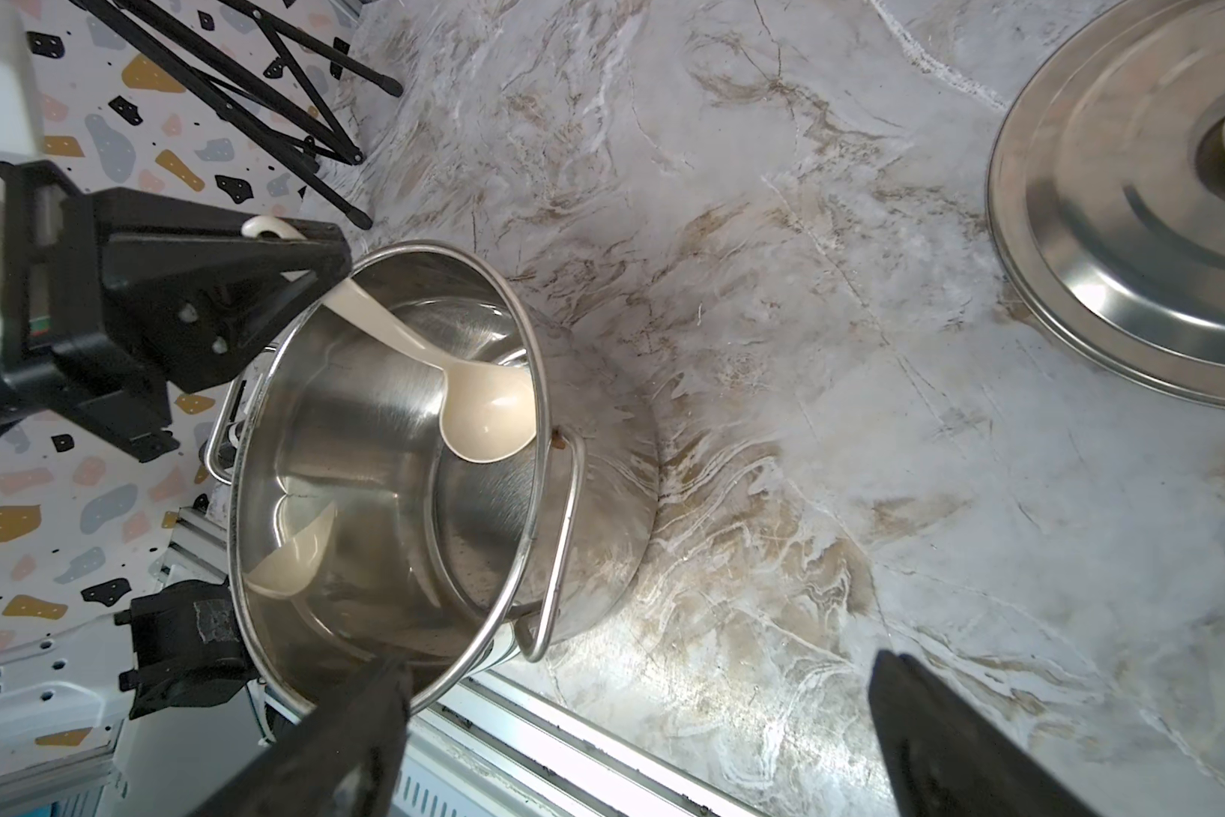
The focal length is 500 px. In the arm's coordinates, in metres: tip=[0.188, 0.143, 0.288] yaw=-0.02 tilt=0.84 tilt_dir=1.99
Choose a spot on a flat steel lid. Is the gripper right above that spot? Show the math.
Flat steel lid: pixel (1183, 218)
Spot straight below the gripper: (826, 585)
Error right in the picture ≈ 0.210 m
Error up in the picture ≈ 0.190 m
Picture right, in the arm's axes = (cos(yaw), sin(yaw)) = (cos(-0.02), sin(-0.02)) = (1.000, -0.020)
Picture up, in the arm's axes = (-sin(yaw), cos(yaw)) = (0.020, 1.000)
Move = error right × picture right + error up × picture up = 0.210 × (1.000, -0.020) + 0.190 × (0.020, 1.000) = (0.214, 0.186) m
Target = tip + move = (0.188, 0.143) + (0.214, 0.186) = (0.402, 0.329) m
Distance to move = √(0.214² + 0.186²) = 0.284 m
Lined up (within 0.02 m)? 0.284 ≥ 0.02, so no
